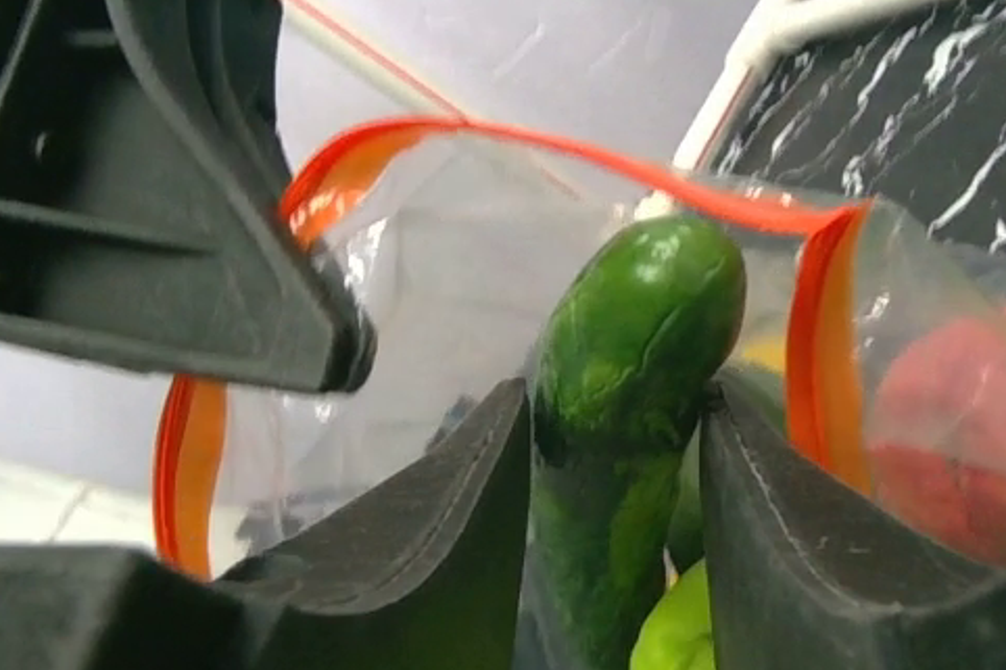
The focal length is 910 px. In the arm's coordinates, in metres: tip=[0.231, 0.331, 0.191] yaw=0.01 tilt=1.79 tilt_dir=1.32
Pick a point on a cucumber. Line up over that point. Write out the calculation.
Cucumber: at (641, 316)
Going straight down, the gripper lands: below the picture
Gap right in the picture: about 0.025 m
Gap up in the picture: about -0.020 m (as if seen from straight overhead; perspective puts the point's pixel above the landing spot)
Picture right, in the arm's axes = (cos(yaw), sin(yaw)) = (cos(0.01), sin(0.01)) = (1.000, 0.010)
Picture up, in the arm's axes = (-sin(yaw), cos(yaw)) = (-0.010, 1.000)
Move = gap right * picture right + gap up * picture up = 0.025 * (1.000, 0.010) + (-0.020) * (-0.010, 1.000) = (0.025, -0.020) m
New position = tip + move = (0.231, 0.331) + (0.025, -0.020) = (0.256, 0.311) m
Length of the move = sqrt(0.025^2 + (-0.020)^2) = 0.032 m
Lined up before the move (within 0.02 m)? 0.032 >= 0.02, so no
